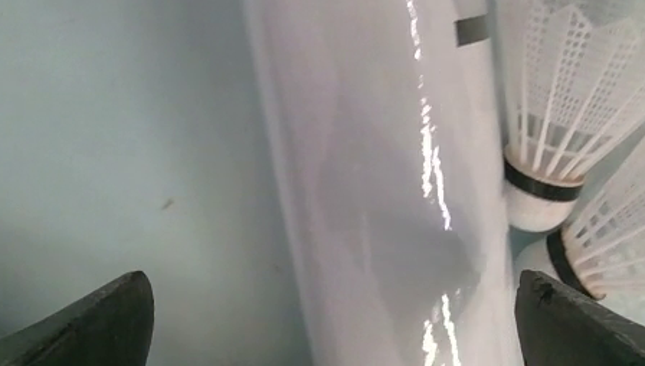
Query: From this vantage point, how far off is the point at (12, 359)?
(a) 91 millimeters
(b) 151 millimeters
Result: (a) 91 millimeters
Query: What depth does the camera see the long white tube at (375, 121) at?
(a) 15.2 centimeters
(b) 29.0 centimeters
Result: (a) 15.2 centimeters
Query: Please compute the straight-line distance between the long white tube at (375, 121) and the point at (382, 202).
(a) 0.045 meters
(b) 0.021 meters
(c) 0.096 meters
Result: (b) 0.021 meters
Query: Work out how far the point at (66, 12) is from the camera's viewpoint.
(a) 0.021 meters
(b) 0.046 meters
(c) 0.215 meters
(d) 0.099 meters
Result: (c) 0.215 meters
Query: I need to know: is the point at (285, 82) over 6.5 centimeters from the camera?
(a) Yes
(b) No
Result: (a) Yes
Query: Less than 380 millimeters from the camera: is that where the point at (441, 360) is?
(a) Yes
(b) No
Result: (a) Yes
